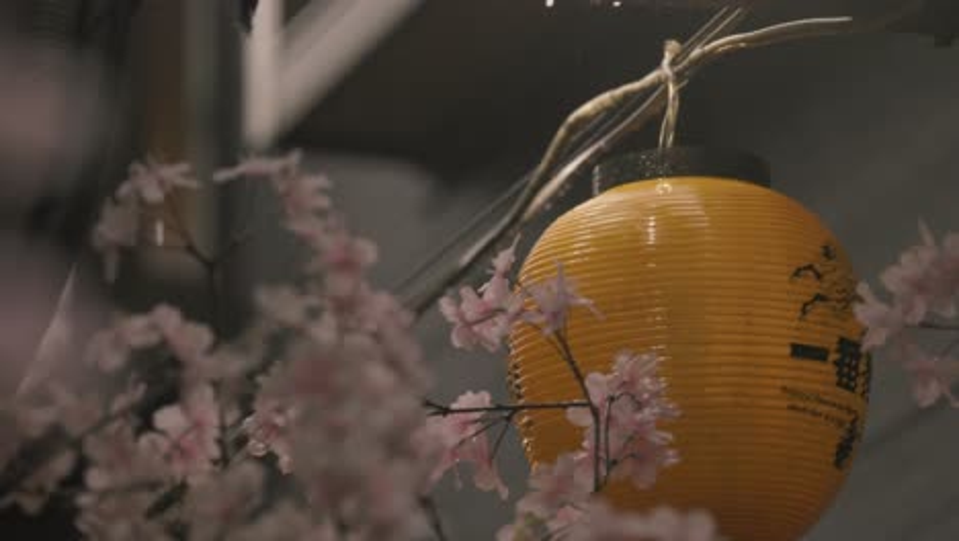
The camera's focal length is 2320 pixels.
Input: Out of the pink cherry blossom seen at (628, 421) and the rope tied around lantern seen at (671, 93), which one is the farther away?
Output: rope tied around lantern
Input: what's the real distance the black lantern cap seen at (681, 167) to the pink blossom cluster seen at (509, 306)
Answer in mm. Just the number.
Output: 184
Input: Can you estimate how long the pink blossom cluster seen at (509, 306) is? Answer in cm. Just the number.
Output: 9.6
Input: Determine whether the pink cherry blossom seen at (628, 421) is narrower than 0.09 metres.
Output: Yes
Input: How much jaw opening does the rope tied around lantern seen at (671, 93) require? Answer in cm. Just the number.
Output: 0.9
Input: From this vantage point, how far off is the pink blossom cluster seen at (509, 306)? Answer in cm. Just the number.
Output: 152.8
